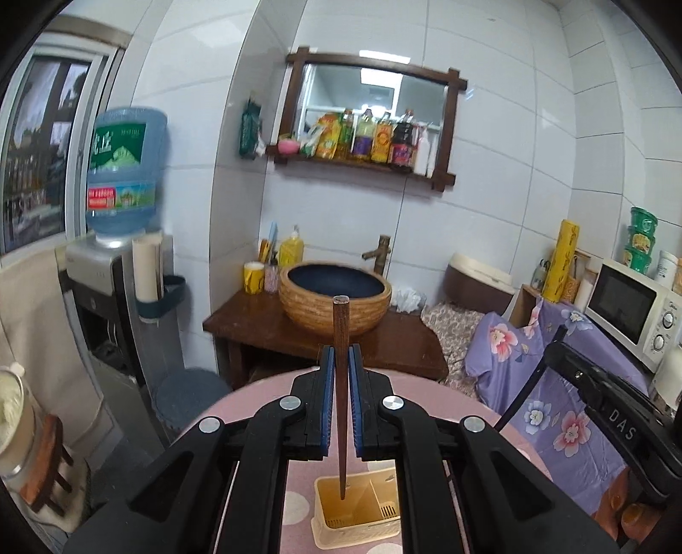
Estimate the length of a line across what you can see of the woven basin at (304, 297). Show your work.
Real size ≈ 33.9 cm
Opposite edges: (279, 289), (387, 310)
Apparent size = √((387 - 279)² + (310 - 289)²) = 110 px
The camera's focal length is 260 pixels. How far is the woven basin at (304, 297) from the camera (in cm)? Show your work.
Depth = focal length · real size / apparent size = 260 · 33.9 / 110 = 80.1 cm
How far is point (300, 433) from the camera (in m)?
0.070
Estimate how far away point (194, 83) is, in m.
0.550
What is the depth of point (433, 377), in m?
0.717
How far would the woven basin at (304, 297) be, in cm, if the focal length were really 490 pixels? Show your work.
Depth = focal length · real size / apparent size = 490 · 33.9 / 110 = 151.0 cm
